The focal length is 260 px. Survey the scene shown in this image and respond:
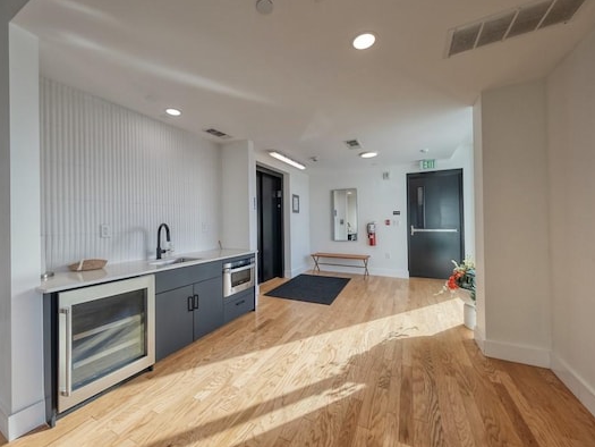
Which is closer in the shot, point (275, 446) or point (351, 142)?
point (275, 446)

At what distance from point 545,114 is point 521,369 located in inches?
80.8

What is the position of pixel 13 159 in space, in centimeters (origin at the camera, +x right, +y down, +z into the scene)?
(-161, -36, 137)

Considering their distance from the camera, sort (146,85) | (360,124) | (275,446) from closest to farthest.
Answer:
(275,446) < (146,85) < (360,124)

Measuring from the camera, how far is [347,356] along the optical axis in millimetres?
2364

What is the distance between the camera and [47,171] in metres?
1.94

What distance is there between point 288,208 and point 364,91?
3.32 m

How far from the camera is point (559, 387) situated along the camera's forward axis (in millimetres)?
1980

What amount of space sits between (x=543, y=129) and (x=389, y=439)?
8.35 ft

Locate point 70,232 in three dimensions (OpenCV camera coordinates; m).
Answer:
(-1.92, 0.07, 2.09)

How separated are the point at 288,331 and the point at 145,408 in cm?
149

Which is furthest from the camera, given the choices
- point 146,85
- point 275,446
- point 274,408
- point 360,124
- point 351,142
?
point 351,142

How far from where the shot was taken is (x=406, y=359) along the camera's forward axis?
2.34 meters

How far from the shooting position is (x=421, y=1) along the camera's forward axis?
4.44ft

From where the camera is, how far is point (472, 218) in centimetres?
501

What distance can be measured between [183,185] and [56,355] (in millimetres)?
2141

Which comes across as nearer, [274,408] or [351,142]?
[274,408]

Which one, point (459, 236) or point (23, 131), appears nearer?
point (23, 131)

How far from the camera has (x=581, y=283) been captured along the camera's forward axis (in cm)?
184

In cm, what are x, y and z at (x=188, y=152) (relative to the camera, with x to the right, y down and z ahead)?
(-143, -92, 328)

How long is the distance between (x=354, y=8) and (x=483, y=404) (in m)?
2.51

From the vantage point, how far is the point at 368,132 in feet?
11.1

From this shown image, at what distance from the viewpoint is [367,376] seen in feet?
6.82
